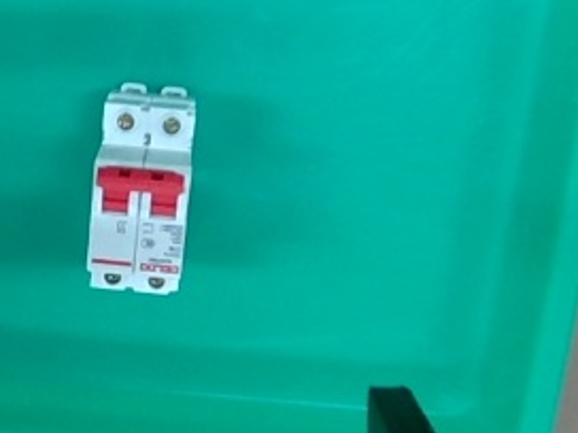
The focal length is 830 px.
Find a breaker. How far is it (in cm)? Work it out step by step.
Pixel: (143, 166)
Endpoints: (132, 290), (149, 95)
Size in pixels = sqrt((149 - 132)^2 + (290 - 95)^2) = 196 px
True size ≈ 7.5 cm
Distance = focal length * true size / size in pixels = 830 * 7.5 / 196 = 31.8 cm
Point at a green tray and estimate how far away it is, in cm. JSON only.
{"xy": [398, 54], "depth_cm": 34.9}
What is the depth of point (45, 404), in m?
0.377
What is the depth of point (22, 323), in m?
0.379
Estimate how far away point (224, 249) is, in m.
0.370
